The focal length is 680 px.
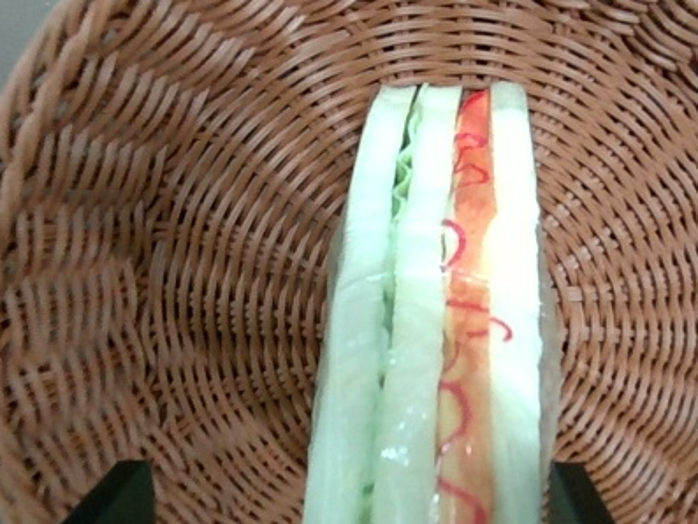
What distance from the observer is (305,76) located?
229mm

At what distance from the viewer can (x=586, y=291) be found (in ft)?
0.756

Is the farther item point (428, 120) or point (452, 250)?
point (428, 120)

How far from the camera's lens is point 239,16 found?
212 millimetres

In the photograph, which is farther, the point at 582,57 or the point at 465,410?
the point at 582,57

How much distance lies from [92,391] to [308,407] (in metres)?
0.071

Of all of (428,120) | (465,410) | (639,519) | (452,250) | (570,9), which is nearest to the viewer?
(465,410)

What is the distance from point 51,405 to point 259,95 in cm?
11.9

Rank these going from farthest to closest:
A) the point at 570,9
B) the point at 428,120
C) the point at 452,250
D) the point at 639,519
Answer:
the point at 639,519 > the point at 570,9 > the point at 428,120 > the point at 452,250

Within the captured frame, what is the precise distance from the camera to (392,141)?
19.2 centimetres

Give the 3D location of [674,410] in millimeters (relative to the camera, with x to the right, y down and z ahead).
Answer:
(115, 53, 233)

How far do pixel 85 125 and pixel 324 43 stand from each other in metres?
0.079

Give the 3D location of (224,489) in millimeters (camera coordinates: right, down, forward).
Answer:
(-44, 82, 249)

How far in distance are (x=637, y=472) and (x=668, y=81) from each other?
13.8cm

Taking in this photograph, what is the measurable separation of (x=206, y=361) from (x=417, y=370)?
0.383 ft

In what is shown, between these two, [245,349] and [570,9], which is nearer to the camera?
[570,9]

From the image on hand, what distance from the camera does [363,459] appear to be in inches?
5.50

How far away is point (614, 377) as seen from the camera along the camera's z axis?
0.235m

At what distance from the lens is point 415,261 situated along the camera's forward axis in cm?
16.6

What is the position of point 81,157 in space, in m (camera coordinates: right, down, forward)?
(-0.079, -0.031, 0.210)

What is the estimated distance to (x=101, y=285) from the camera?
0.764ft

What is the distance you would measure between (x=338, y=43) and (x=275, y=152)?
42mm

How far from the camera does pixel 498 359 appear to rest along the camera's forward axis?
15.1cm
